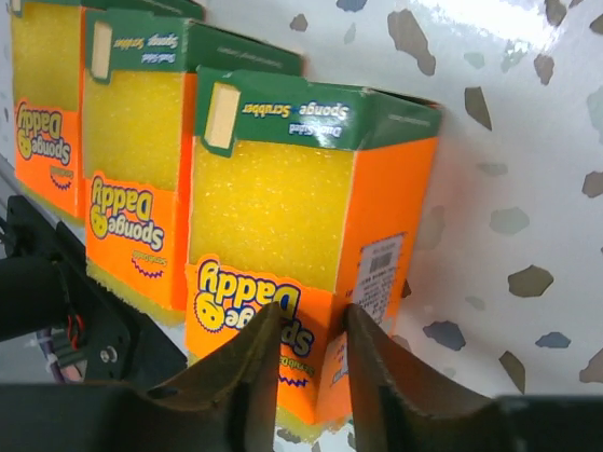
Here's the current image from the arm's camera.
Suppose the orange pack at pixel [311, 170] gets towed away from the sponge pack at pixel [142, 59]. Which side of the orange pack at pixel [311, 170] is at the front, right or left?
right
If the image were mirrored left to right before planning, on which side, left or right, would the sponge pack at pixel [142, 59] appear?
right
